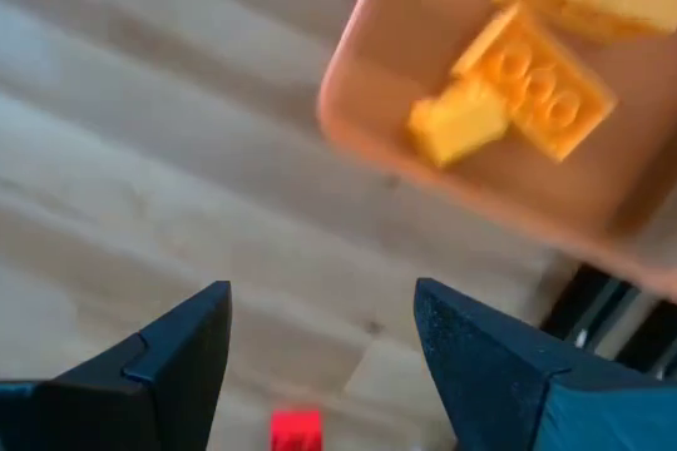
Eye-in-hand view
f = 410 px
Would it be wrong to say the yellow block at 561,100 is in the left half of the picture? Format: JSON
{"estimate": "yes"}
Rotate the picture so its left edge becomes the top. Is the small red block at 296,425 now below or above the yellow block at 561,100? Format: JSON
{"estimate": "above"}
